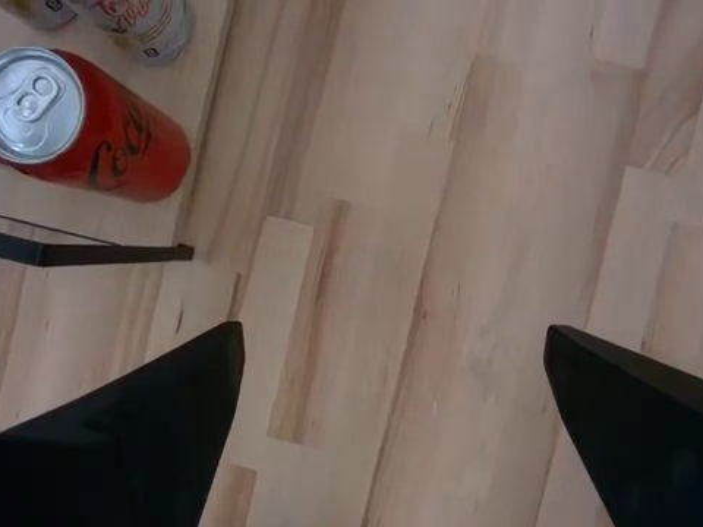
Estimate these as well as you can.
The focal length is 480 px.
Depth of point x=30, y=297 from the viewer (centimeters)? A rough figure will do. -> roughly 39 centimeters
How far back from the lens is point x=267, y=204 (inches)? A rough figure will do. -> roughly 15 inches
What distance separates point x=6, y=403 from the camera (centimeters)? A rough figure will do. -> roughly 39 centimeters
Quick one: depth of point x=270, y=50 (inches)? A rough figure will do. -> roughly 15 inches
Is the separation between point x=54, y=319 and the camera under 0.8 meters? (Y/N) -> Y
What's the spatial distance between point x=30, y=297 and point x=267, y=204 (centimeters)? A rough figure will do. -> roughly 21 centimeters
